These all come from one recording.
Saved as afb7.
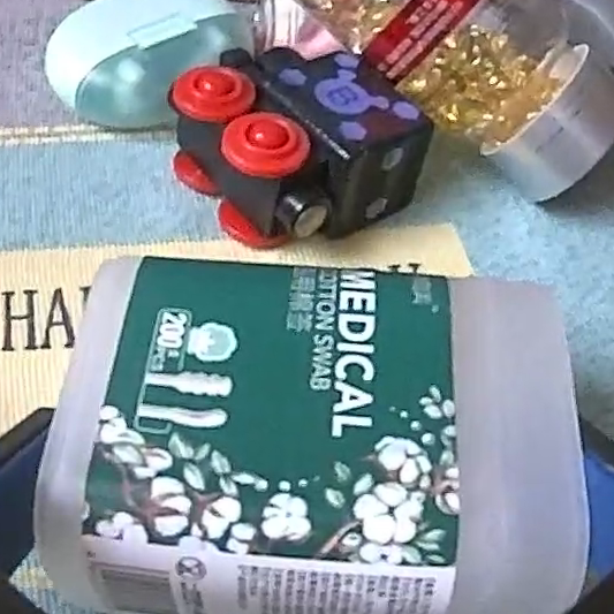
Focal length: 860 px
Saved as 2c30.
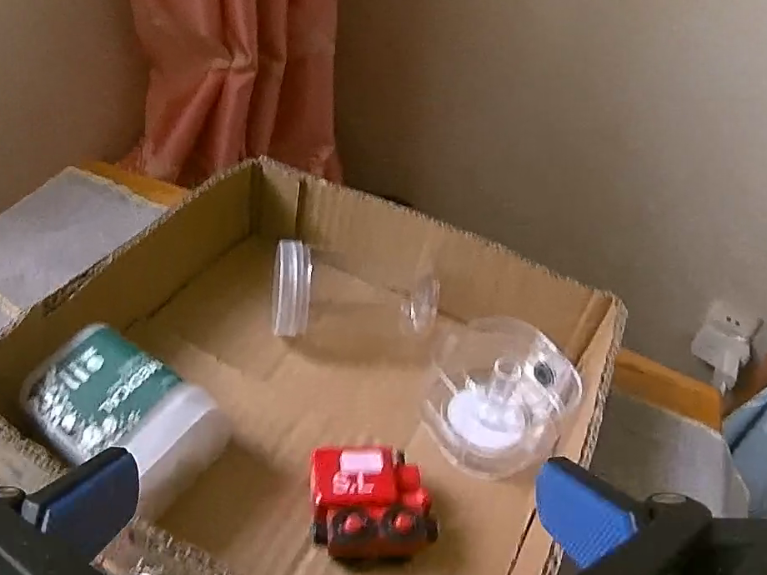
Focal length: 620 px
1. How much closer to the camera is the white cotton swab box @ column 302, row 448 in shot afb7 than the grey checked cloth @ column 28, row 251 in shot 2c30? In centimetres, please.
29.7
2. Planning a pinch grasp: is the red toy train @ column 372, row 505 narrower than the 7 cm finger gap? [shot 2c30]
Yes
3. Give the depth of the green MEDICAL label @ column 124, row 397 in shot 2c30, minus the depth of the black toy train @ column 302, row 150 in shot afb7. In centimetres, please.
7.3
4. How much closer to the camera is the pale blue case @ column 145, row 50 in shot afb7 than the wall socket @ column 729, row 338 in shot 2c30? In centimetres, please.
58.1
